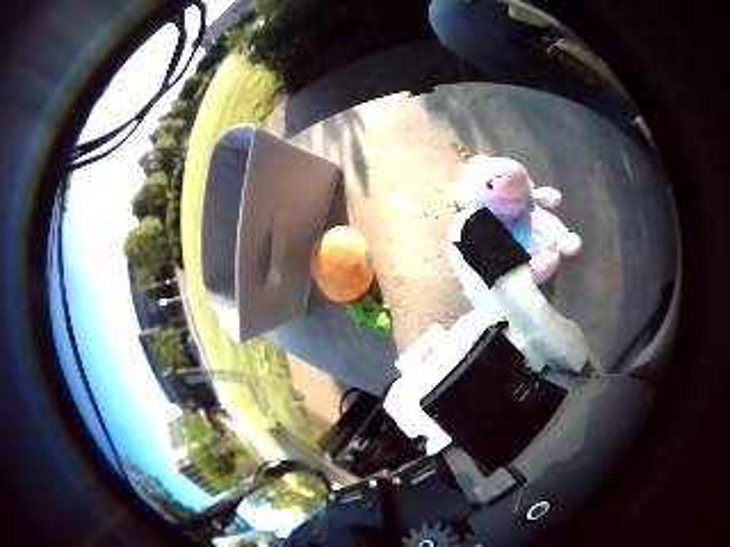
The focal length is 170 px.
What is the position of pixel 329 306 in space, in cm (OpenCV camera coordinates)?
(-7.0, 7.7, 34.4)

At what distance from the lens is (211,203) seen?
28.0 cm

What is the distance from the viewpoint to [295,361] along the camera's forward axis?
4.891ft

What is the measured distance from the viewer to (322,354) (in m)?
0.40

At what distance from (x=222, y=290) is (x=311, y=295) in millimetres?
236

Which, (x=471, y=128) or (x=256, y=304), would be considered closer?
(x=471, y=128)

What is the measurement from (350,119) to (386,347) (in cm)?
42.2

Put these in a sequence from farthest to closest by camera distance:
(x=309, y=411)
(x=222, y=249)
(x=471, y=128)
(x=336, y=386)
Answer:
(x=309, y=411), (x=336, y=386), (x=222, y=249), (x=471, y=128)

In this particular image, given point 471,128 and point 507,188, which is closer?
point 507,188

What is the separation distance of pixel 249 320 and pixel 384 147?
35.0 centimetres

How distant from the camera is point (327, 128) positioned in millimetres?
279

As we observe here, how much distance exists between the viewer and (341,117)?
0.854 feet

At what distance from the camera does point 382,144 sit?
0.23 meters

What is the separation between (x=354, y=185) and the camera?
0.27 meters

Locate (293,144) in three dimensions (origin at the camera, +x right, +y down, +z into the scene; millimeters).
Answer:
(-92, -161, 184)

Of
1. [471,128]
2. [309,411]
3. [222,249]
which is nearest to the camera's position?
[471,128]

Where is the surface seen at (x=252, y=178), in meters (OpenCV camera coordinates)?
(-0.126, -0.102, 0.160)

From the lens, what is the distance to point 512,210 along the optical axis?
12.5 centimetres

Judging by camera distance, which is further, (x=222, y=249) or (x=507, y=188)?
(x=222, y=249)

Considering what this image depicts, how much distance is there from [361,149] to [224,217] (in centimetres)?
33.3

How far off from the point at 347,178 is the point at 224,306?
37.6 cm

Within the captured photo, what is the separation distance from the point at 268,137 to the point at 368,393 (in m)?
0.62

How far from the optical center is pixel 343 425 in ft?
1.10
